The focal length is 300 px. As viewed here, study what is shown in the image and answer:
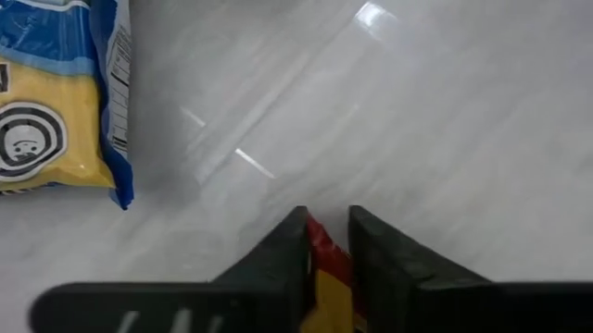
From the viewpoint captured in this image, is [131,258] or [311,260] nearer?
[311,260]

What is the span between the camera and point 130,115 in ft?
0.370

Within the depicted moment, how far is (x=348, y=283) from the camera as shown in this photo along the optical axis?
3.21 inches

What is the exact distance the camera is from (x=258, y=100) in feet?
0.375

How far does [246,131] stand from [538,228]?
0.115 meters

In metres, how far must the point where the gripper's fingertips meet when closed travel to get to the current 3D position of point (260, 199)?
0.025

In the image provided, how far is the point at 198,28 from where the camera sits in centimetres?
11.6

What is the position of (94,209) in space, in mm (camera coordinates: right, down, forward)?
(-75, 15, 109)

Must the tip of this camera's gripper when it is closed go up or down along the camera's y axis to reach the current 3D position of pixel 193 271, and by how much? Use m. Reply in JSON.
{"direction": "down", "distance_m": 0.018}

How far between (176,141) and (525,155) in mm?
133

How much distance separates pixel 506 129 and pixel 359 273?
0.270 feet

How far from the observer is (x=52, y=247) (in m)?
0.108

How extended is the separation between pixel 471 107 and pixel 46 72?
0.141 meters

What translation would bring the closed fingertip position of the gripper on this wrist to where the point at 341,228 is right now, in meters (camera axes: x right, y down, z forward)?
(0.006, 0.003, 0.001)

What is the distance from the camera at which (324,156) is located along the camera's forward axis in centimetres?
11.3

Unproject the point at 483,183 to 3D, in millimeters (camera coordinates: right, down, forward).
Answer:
(70, 5, 112)

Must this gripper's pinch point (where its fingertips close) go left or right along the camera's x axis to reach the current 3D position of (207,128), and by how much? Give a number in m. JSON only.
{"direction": "left", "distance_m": 0.045}

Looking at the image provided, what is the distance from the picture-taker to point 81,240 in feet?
0.355

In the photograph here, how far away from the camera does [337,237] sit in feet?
0.360

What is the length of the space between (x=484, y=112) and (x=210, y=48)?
10.9 cm

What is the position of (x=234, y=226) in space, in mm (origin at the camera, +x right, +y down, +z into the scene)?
(-23, 21, 110)

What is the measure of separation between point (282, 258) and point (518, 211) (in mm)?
98

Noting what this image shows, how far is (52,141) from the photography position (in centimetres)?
8.2

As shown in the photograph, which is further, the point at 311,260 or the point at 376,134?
the point at 376,134

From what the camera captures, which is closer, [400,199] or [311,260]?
[311,260]
